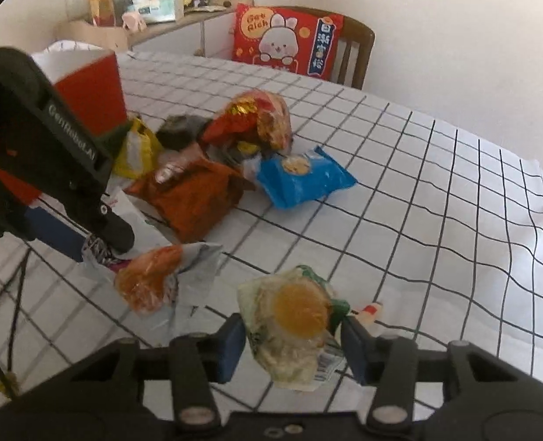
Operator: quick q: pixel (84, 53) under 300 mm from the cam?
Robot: No.
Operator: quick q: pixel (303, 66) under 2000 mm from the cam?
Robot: Yes.
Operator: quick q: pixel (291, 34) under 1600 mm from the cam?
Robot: Yes.
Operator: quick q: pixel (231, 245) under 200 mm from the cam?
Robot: No.
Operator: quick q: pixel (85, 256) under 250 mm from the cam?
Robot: Yes.
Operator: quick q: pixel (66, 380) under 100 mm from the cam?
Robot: Yes.
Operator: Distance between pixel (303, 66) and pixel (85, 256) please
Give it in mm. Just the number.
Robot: 962
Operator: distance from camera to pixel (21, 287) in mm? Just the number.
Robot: 223
